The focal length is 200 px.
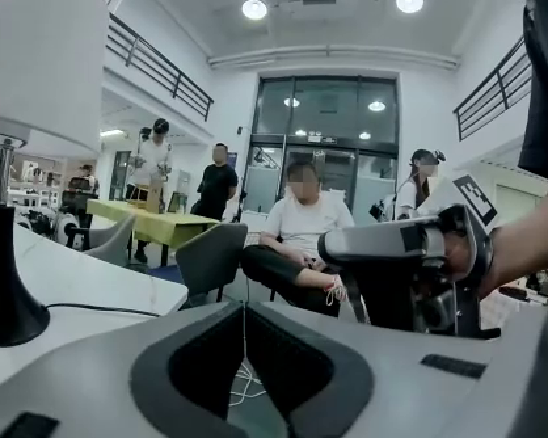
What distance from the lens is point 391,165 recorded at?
3.917 meters

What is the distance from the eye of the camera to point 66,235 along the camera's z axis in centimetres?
156.0

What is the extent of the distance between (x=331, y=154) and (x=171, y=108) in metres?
3.501

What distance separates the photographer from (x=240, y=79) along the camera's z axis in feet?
14.396

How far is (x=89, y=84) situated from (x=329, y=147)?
15.001 feet

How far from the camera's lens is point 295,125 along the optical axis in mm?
4412

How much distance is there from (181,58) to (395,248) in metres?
5.229

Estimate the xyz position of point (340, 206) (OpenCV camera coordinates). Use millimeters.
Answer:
(441, -80, 1306)

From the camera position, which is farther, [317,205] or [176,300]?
[317,205]

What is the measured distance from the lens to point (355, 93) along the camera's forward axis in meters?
4.059

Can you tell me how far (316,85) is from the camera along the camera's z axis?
4285 mm

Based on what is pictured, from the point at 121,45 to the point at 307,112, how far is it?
4073 mm

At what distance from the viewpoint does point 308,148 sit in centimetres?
433.7

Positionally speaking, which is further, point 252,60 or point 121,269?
point 252,60

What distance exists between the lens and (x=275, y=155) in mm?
4534

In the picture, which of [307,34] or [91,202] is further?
[307,34]

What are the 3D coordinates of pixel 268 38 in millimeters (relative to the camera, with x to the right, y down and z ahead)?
(21, -4510, 3869)

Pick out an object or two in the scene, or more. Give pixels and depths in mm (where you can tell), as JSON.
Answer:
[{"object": "lamp", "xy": [5, 54]}, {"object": "chair", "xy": [210, 260], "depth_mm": 906}]
